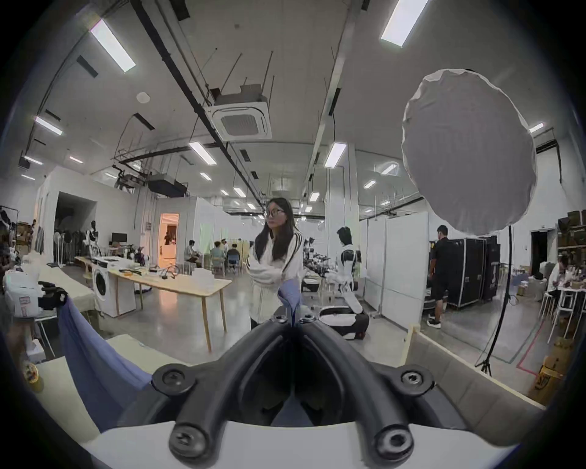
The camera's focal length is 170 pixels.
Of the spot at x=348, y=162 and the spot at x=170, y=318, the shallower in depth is the spot at x=170, y=318.
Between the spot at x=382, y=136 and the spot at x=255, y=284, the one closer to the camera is the spot at x=255, y=284.
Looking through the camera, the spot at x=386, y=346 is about 174 cm away.
